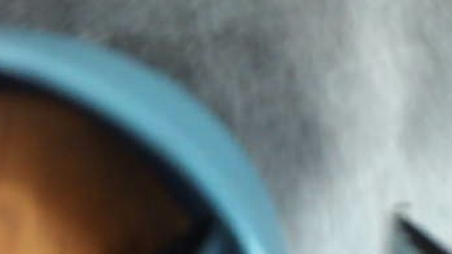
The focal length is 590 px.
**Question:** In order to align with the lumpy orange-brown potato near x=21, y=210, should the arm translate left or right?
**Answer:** left

